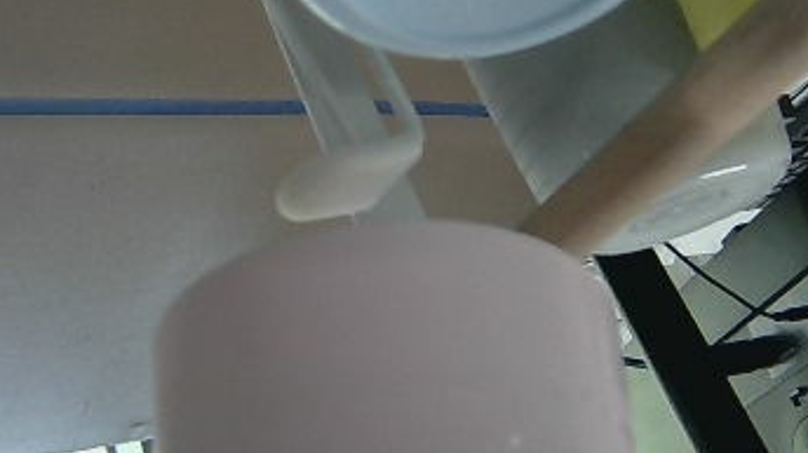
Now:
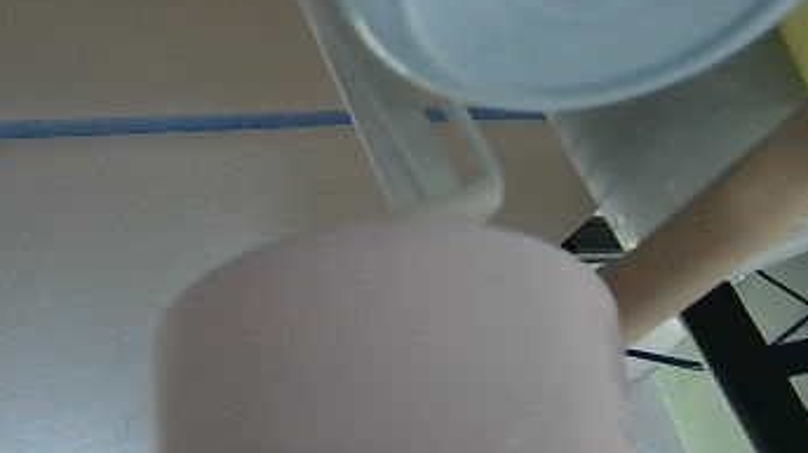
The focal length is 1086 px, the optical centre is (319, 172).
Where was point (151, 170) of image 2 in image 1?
[114, 151]
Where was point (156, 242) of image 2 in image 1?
[117, 225]
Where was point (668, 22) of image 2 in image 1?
out of view
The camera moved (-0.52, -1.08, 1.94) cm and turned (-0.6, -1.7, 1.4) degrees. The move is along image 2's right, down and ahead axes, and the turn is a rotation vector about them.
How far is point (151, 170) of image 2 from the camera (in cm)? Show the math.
Match in image 1: (114, 151)
Lens distortion: small
Corrected for the turn = (114, 151) rotated by (0.6, 1.7, -1.4) degrees = (147, 144)
Shift in y = 144 - 170 = -26 px
Pixels from centre = 144 - 172 = -28 px
Depth = (focal length × move down - pixels from centre × move ahead) / shift = (1086 × (-1.08) - (-28) × 1.94) / (-26) = (-1172.88 - (-54.32)) / (-26) = -1118.56 / (-26) = 43.0 cm
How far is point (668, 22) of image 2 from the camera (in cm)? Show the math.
Match in image 1: out of view, so can't triangulate
Depth ≈ 12.2 cm
